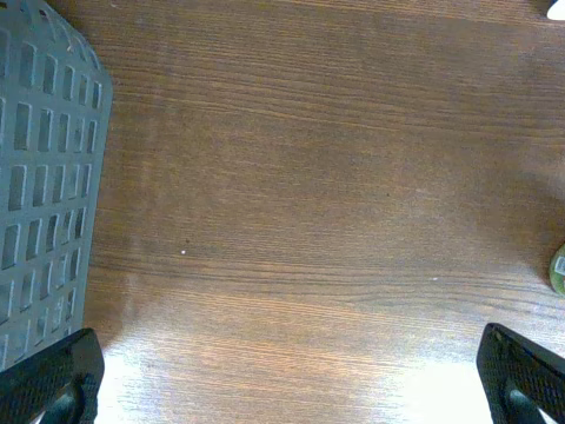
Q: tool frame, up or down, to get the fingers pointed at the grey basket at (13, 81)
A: up
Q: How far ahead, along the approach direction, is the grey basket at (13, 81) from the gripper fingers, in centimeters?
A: 15.3 centimeters
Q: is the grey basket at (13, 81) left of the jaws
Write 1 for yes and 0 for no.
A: 1
